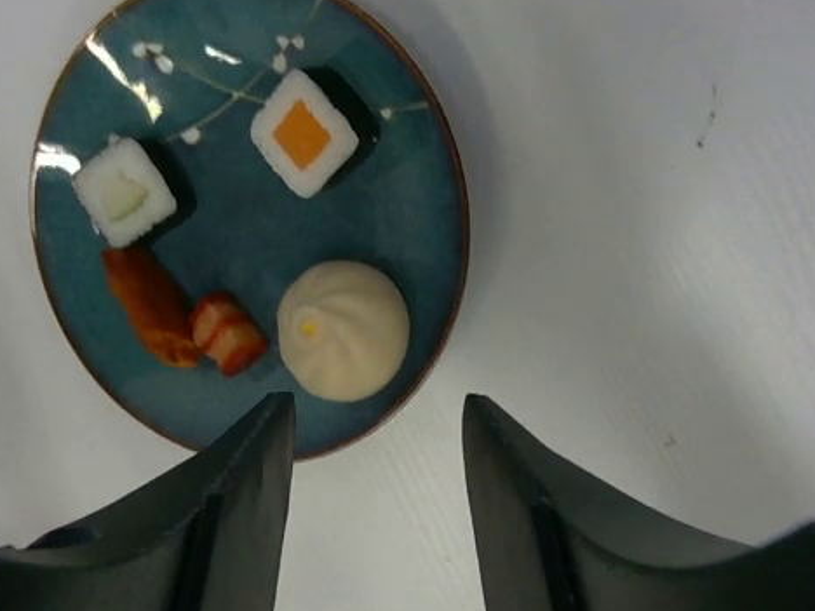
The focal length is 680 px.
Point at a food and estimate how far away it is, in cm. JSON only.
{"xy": [340, 315], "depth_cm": 26.7}
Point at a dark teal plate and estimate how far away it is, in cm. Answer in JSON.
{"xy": [222, 32], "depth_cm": 28.9}
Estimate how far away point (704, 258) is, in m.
0.266
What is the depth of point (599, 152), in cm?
27.0
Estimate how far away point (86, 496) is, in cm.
39.3
